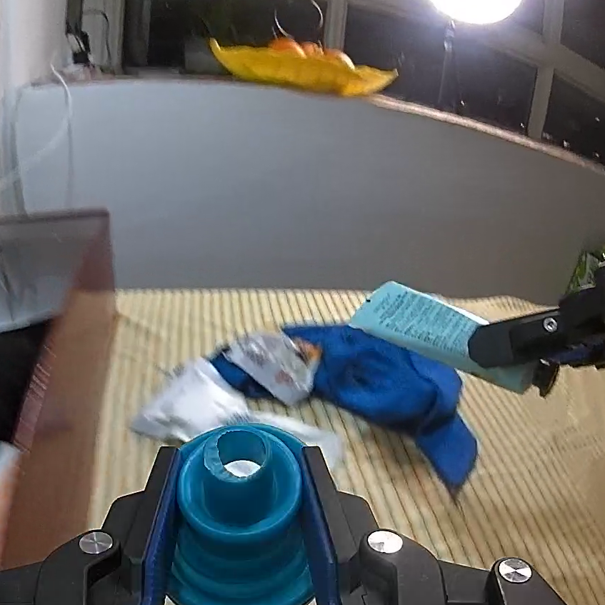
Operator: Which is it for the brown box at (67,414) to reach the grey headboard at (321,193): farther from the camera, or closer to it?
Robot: Farther.
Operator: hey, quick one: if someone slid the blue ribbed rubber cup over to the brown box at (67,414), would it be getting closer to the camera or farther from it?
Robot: Farther.
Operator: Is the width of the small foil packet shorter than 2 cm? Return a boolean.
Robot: False
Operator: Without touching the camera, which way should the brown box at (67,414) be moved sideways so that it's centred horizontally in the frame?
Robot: Right.
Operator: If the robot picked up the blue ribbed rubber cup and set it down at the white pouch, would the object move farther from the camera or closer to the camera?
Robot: Farther.
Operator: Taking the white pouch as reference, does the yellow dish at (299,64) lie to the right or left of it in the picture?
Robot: Right.
